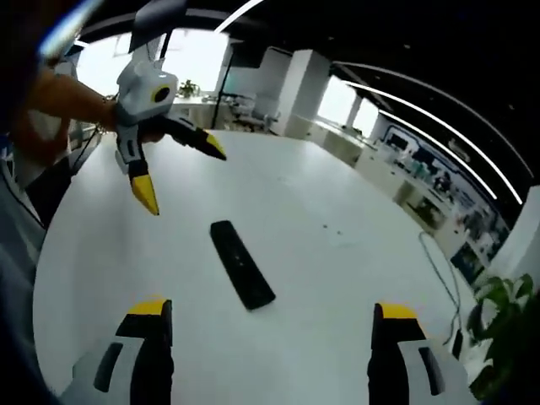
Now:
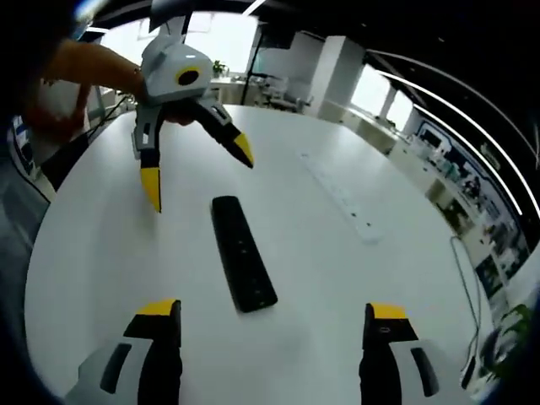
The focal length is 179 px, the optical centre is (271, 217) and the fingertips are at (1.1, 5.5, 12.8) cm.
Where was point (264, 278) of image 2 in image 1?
[262, 282]
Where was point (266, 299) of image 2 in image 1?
[264, 296]
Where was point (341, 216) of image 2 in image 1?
[316, 227]
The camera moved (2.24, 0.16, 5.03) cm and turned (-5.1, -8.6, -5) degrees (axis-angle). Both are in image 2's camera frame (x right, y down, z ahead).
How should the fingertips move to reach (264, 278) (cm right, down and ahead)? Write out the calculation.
Same point in image 1: (262, 282)
Lens distortion: small
Corrected for the turn = (262, 282) rotated by (5.1, 8.6, 5) degrees = (284, 265)
Shift in x = 284 - 264 = 20 px
Pixels from centre = 284 - 271 = 13 px
Depth = (focal length * move right - pixels from centre * move ahead) / shift = (179 * 2.24 - 13 * 5.03) / 20 = (400.96 - 65.39) / 20 = 335.57 / 20 = 16.8 cm
Right of the camera ≈ -0.6 cm
Down from the camera ≈ 6.1 cm
Offset = (right, down, depth) - fingertips = (-0.6, 6.1, 16.8) - (1.1, 5.5, 12.8) = (-1.7, 0.6, 4.0) cm
Is that point where the fingertips would close? no
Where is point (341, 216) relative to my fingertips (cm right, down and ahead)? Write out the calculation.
Same point in image 1: (316, 227)
Lens distortion: small
Corrected for the turn = (316, 227) rotated by (5.1, 8.6, 5) degrees = (345, 216)
Shift in x = 345 - 341 = 4 px, too small to triangulate
Depth by eye ≈ 28.7 cm
Right of the camera ≈ 11.9 cm
Down from the camera ≈ -0.1 cm
Offset = (right, down, depth) - fingertips = (11.9, -0.1, 28.7) - (1.1, 5.5, 12.8) = (10.8, -5.6, 15.9) cm
Is that point where the fingertips would close? no
